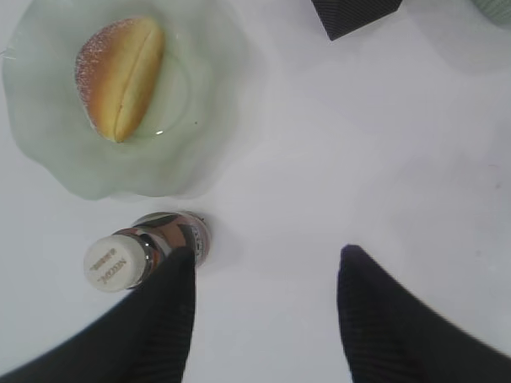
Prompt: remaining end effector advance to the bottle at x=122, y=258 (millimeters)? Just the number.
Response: 99

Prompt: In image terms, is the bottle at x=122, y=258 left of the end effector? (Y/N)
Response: Y

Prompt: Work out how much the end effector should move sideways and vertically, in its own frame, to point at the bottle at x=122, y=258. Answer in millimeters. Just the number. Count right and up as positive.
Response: [-80, -60]

